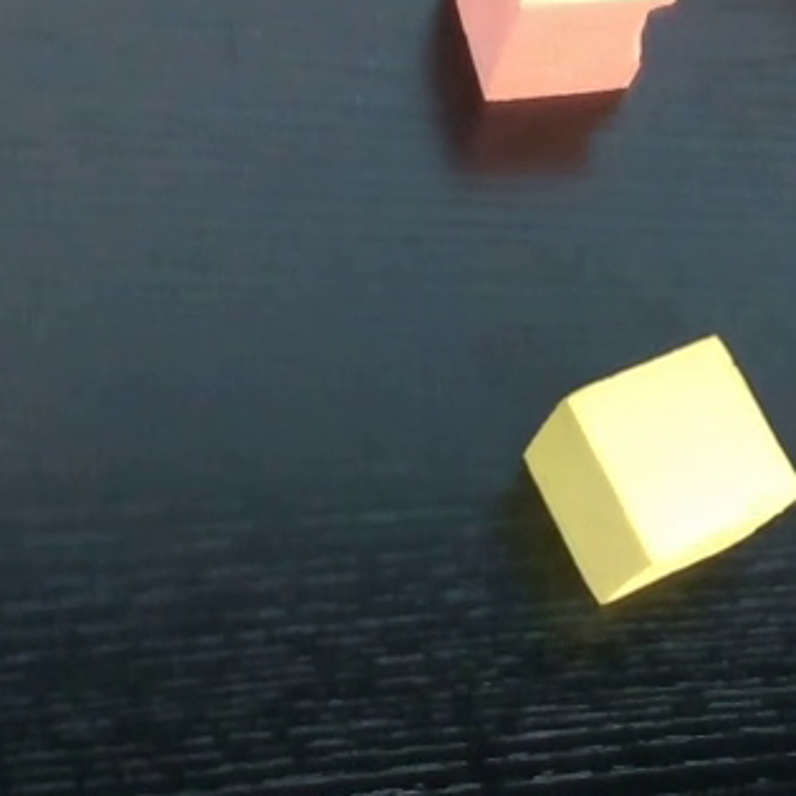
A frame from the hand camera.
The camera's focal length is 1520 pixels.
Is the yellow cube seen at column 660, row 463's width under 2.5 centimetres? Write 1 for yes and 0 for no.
0
